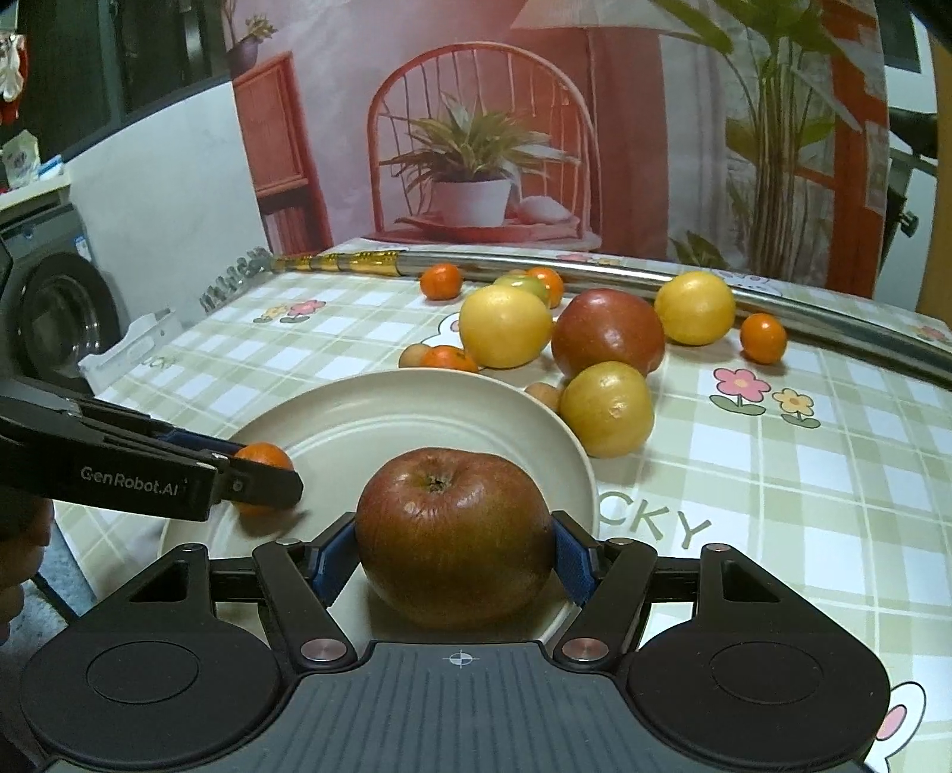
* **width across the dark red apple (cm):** 5.6
